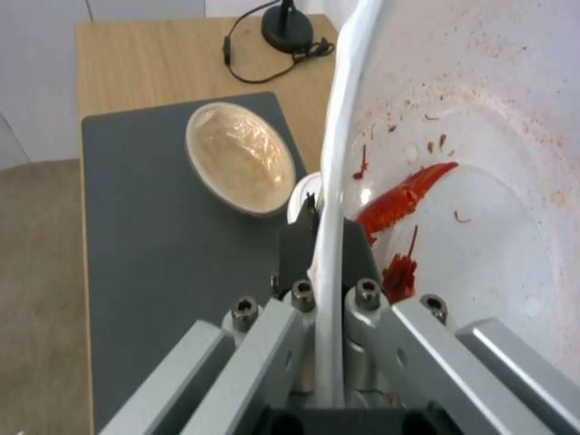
What's the z-distance of the spot at pixel x=34, y=67 from the camera? (in centimetres) Leave out the unit.
108.4
What's the z-distance of the spot at pixel x=22, y=45 from the camera? (in centimetres) Leave out the unit.
102.9
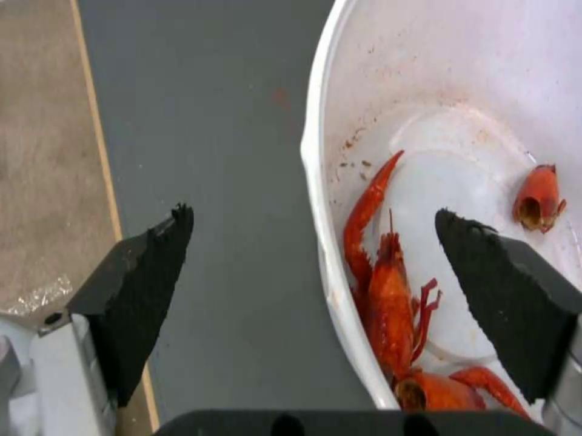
What's the z-distance of the spot at pixel x=29, y=261 from the camera? (in centimetres) Leave out the unit.
85.6
What's the z-distance of the spot at pixel x=267, y=287 from the camera? (in centimetres) Leave out the unit.
18.4
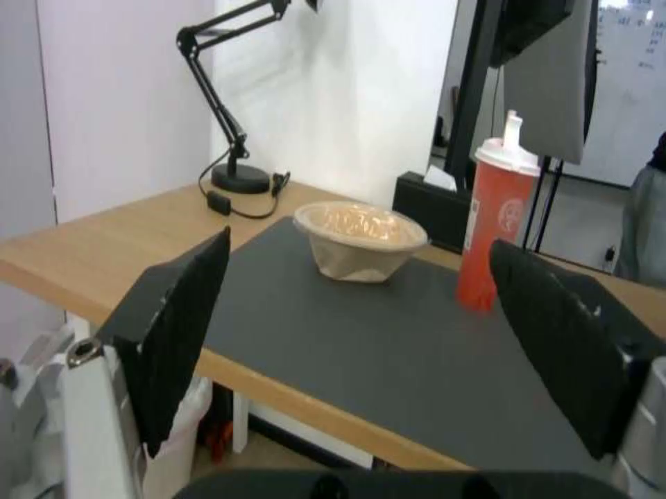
What's the z-distance of the spot at pixel x=598, y=238 from the camera? (in centimetres) Leave out the unit.
267.6
What's the z-distance of the spot at pixel x=109, y=239 from the camera? (in centimetres) Leave out the unit.
50.3
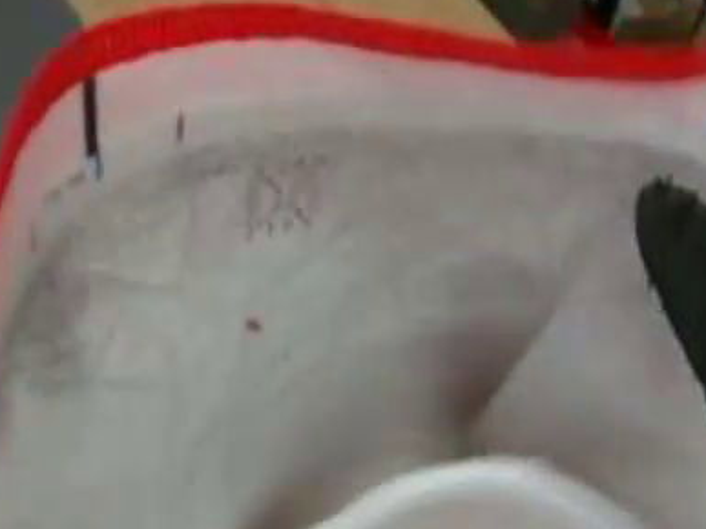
What's the z-distance of the spot at pixel x=674, y=161 from the camera? (in centimetres) Leave out the unit.
18.5
What's the z-distance of the spot at pixel x=519, y=2 from the camera? (in centimetres) Leave out the unit.
87.8
